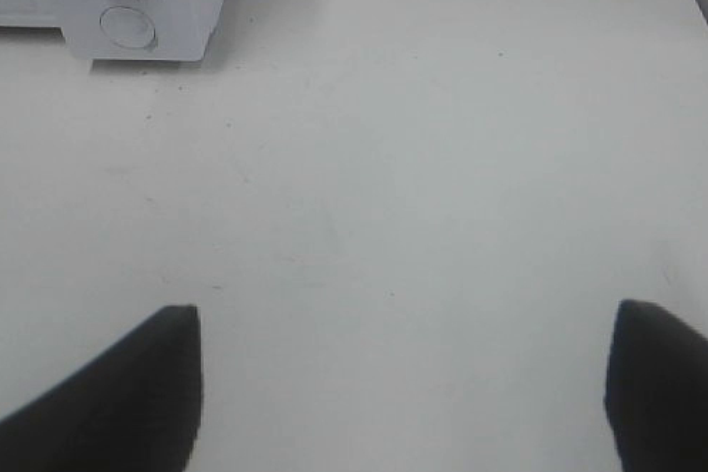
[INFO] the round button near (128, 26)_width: 3.5 cm
